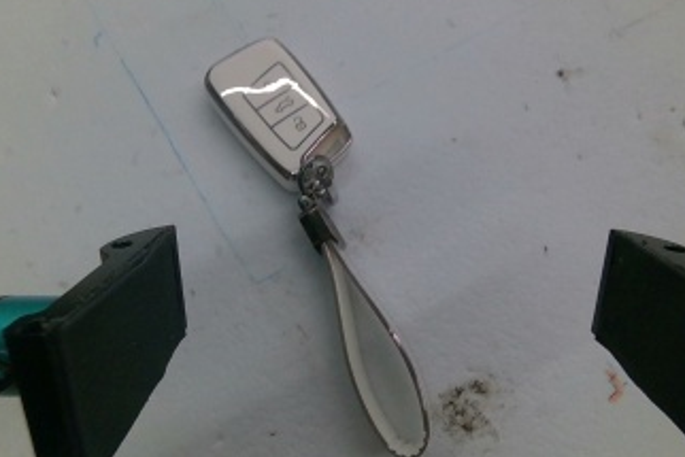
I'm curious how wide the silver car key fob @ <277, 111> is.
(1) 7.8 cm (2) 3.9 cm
2
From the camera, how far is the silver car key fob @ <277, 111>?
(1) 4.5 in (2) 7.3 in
2
